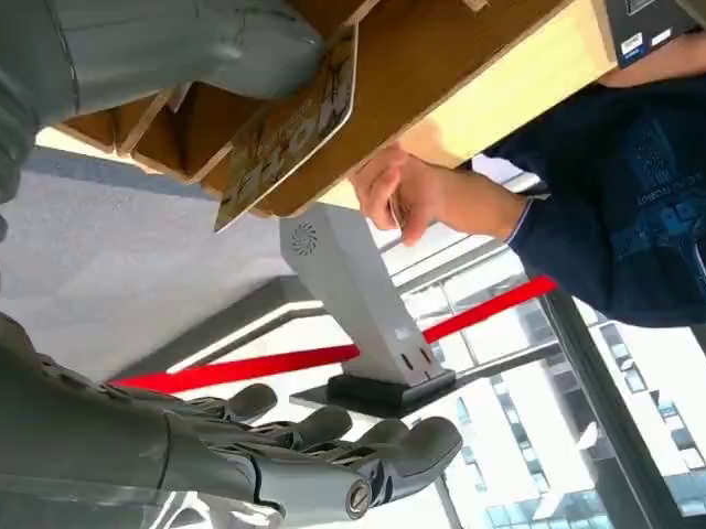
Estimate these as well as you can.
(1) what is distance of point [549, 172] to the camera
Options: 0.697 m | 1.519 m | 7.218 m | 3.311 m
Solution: 0.697 m
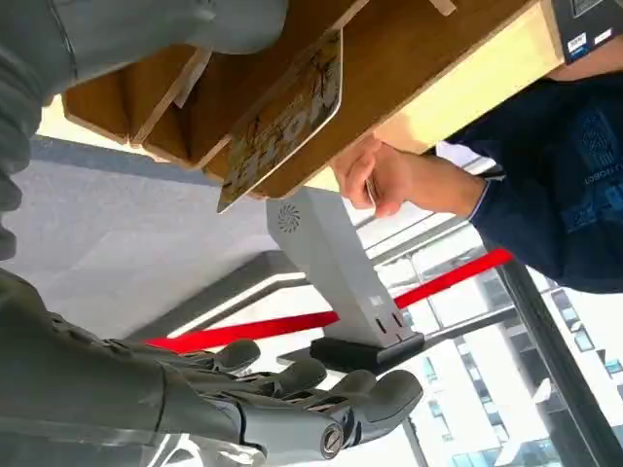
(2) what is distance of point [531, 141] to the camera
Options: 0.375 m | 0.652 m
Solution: 0.652 m
